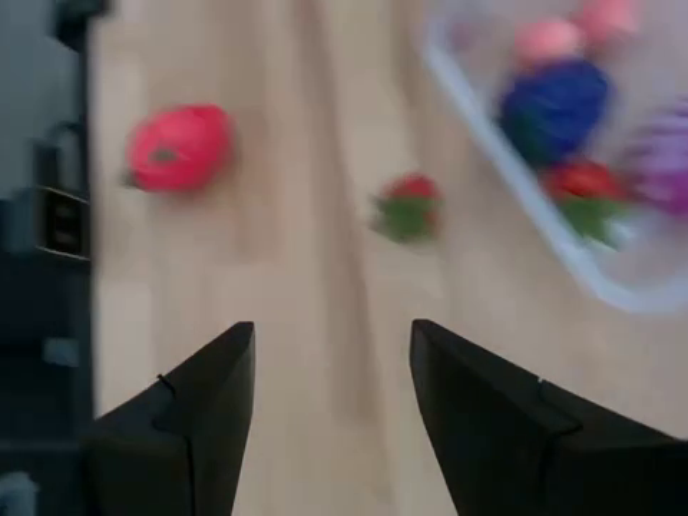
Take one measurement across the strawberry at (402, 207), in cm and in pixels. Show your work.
Real size ~ 2.9 cm
Edge pixels: (376, 205), (434, 210)
Size in pixels = sqrt((434 - 376)**2 + (210 - 205)**2) = 58 px
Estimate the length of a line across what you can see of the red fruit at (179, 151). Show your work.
Real size ~ 5.1 cm
Edge pixels: (179, 106), (179, 192)
Size in pixels = 192 - 106 = 86 px
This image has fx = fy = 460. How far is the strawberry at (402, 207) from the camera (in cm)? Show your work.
Depth = focal length * real size / size in pixels = 460 * 2.9 / 58 = 23.0 cm
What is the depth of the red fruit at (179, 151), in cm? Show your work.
Depth = focal length * real size / size in pixels = 460 * 5.1 / 86 = 27.3 cm
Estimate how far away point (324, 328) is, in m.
0.27
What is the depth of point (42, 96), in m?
1.53
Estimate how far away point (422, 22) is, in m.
0.28
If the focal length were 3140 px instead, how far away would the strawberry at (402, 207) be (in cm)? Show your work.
Depth = focal length * real size / size in pixels = 3140 * 2.9 / 58 = 157.0 cm
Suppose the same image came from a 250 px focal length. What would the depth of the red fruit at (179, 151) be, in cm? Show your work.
Depth = focal length * real size / size in pixels = 250 * 5.1 / 86 = 14.8 cm
